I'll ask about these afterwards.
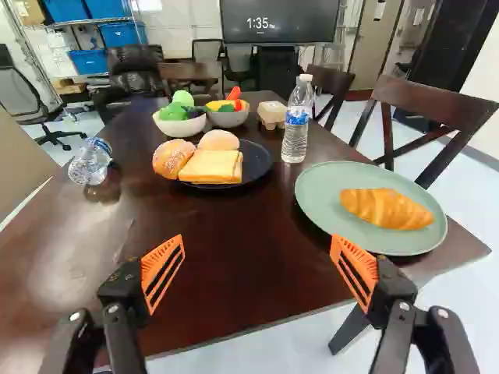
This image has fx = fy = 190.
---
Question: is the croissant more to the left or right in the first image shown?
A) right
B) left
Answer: A

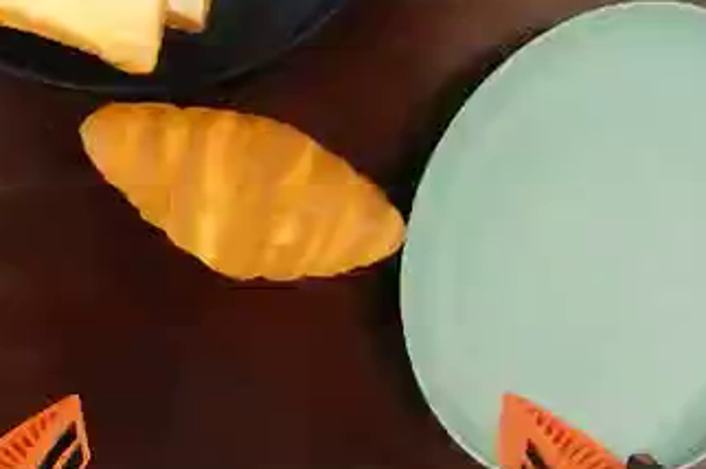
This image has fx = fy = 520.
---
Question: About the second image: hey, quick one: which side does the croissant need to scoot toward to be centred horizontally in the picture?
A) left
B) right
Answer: B

